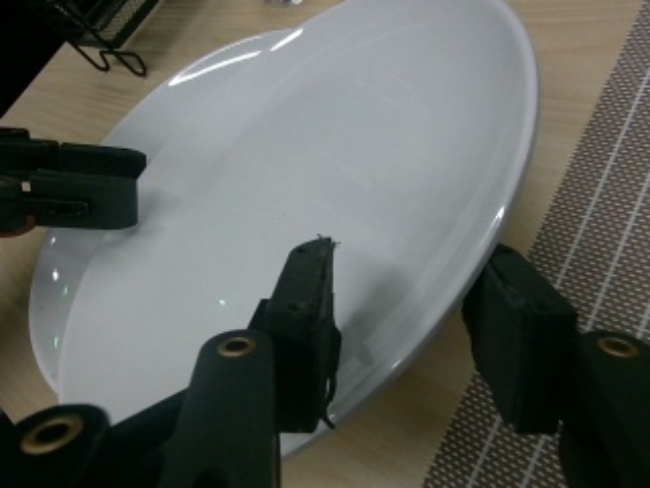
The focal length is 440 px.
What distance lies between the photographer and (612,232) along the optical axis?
5.27 inches

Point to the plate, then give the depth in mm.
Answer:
(338,153), 168 mm

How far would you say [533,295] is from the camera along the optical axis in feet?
0.23

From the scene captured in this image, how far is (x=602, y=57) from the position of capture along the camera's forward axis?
16.4 cm

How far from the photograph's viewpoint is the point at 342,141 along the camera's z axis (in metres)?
0.17

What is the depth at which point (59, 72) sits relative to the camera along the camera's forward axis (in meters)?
0.43

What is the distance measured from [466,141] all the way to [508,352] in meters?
0.06

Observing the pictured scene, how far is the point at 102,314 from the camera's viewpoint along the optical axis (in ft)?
0.64

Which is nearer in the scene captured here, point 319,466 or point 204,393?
point 204,393

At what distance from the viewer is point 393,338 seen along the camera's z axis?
0.09 metres

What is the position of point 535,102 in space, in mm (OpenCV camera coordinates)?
(45, -30, 91)

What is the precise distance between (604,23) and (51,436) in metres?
0.22

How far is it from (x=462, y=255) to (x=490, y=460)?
7.2 centimetres

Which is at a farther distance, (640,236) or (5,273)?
(5,273)

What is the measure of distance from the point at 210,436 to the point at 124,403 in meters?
0.11

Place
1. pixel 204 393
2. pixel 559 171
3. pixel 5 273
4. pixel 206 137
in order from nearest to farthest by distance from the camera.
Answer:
pixel 204 393 < pixel 559 171 < pixel 206 137 < pixel 5 273

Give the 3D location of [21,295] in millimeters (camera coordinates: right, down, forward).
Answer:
(-184, 32, 282)

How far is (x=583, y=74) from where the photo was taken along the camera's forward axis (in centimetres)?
16.5
